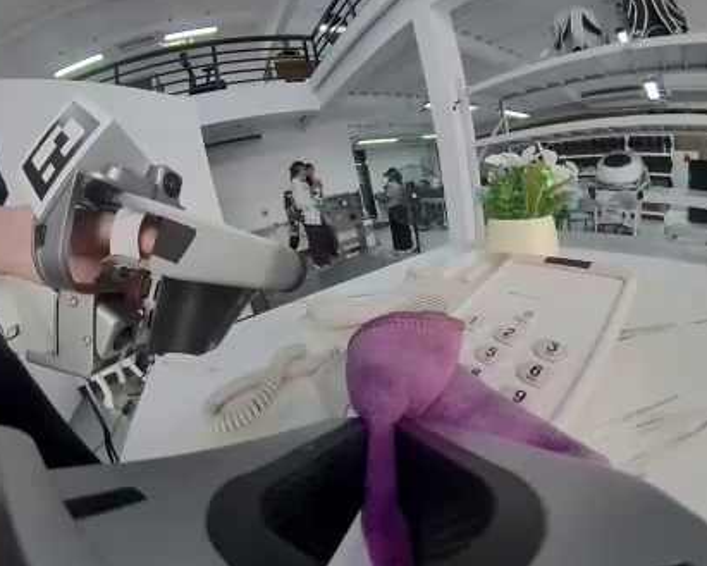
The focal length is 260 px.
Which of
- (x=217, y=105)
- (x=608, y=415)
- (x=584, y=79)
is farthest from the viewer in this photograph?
(x=217, y=105)

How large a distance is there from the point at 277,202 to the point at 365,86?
2.435 metres

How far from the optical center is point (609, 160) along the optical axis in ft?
3.522

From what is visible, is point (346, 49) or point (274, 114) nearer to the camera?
point (346, 49)

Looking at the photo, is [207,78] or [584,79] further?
[207,78]

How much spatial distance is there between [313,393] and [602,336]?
213 mm

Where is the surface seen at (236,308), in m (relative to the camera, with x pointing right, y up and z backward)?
(-0.071, -0.015, -0.153)

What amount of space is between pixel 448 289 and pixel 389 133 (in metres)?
5.542

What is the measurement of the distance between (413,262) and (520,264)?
338 mm

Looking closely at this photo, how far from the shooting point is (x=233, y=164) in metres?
4.074

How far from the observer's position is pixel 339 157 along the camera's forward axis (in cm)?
485.4

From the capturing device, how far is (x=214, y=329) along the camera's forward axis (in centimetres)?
15.9

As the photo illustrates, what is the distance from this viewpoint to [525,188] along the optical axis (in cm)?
33.4

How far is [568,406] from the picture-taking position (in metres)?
0.089

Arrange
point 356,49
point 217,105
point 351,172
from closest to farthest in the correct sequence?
point 356,49, point 217,105, point 351,172

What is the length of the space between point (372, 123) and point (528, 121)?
12.466ft

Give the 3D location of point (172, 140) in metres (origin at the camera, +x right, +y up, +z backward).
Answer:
(-1.473, 1.138, -1.758)

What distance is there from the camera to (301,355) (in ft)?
0.875

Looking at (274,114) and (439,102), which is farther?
(274,114)

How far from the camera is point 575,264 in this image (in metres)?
0.162

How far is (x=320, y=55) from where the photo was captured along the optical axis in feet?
11.264

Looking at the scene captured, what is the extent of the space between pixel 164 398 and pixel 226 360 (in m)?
0.087

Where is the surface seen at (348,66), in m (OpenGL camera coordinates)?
(-0.123, 2.582, -2.600)
